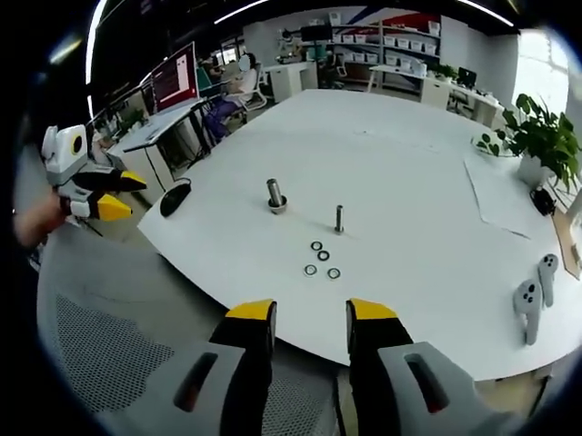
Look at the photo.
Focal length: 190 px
- the point at [214, 184]/the point at [429, 314] farther from lens: the point at [214, 184]
- the point at [179, 184] depth: 19.4 inches
- nearer to lens (the point at [433, 244] / the point at [401, 115]): the point at [433, 244]
- d(the point at [258, 278], the point at [157, 251]): 11.5 inches
